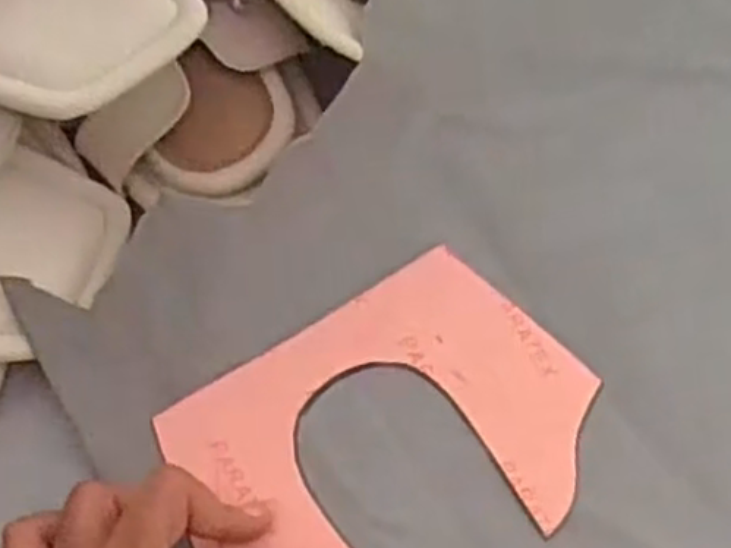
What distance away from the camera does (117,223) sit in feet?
1.250

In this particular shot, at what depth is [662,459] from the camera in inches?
14.05

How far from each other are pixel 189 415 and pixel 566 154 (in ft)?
0.564

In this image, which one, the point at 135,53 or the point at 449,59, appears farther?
the point at 449,59

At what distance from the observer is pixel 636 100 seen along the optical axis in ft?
1.332

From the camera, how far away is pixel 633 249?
38.6cm

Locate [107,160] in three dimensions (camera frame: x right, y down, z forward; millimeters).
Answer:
(-93, -40, 380)

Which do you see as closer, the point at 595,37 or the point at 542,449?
the point at 542,449

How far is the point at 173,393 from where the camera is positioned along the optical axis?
366 millimetres

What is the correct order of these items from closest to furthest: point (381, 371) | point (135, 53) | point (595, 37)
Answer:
point (135, 53) < point (381, 371) < point (595, 37)

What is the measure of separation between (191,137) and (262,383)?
0.091 m

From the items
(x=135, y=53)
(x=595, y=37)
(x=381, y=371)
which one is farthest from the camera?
(x=595, y=37)

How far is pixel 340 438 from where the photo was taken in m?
0.365

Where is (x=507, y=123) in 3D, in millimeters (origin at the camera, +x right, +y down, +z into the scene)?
(54, -56, 400)

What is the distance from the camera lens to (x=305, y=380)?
372mm

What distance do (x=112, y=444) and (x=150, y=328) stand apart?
0.141 feet

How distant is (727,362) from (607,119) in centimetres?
10.4

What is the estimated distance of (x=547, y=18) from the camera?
0.414 meters

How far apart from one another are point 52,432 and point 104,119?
0.370ft

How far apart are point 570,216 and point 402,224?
0.064 m

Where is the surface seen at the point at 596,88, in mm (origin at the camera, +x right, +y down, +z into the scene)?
(90, -70, 406)

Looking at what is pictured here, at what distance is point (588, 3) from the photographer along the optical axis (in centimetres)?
41.8

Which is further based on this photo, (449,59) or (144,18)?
(449,59)
